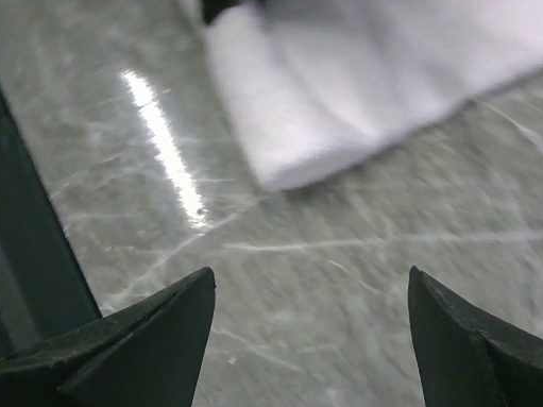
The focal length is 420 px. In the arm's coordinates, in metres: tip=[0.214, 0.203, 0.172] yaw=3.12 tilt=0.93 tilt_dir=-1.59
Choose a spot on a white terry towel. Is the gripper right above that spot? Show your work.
White terry towel: at (331, 69)
Where the gripper would land: (319, 264)
Gap right in the picture ≈ 0.009 m
Gap up in the picture ≈ 0.145 m
Picture right, in the arm's axes = (cos(yaw), sin(yaw)) = (cos(3.12), sin(3.12)) = (-1.000, 0.022)
Picture up, in the arm's axes = (-sin(yaw), cos(yaw)) = (-0.022, -1.000)
Move = gap right × picture right + gap up × picture up = 0.009 × (-1.000, 0.022) + 0.145 × (-0.022, -1.000) = (-0.012, -0.145) m
Target = tip + move = (0.214, 0.203) + (-0.012, -0.145) = (0.202, 0.058) m
Length of the move = √((-0.012)² + (-0.145)²) = 0.145 m
Lined up (within 0.02 m)? 0.145 ≥ 0.02, so no
